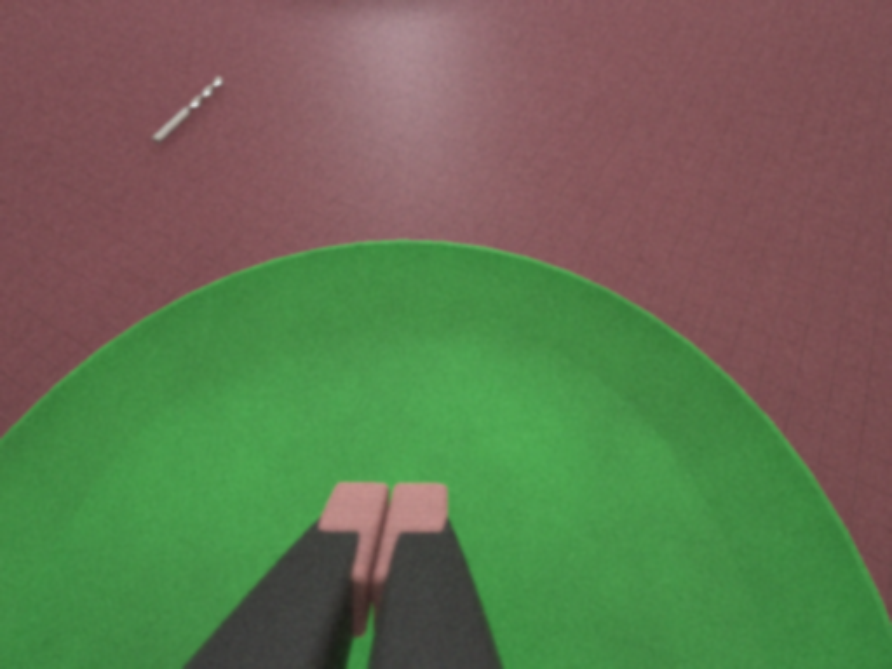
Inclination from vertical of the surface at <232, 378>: 90 degrees
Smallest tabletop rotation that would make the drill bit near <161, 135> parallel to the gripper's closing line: 72 degrees
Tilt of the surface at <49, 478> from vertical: 61 degrees
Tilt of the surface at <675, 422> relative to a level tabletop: 27 degrees
